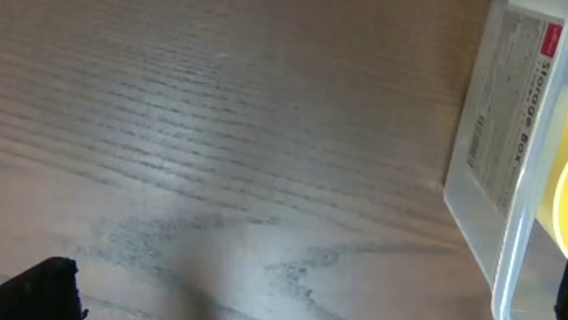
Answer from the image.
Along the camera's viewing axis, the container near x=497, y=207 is 212 millimeters out.
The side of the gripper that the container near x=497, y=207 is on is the right.
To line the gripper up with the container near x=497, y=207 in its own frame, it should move 77 millimeters right and 62 millimeters down.
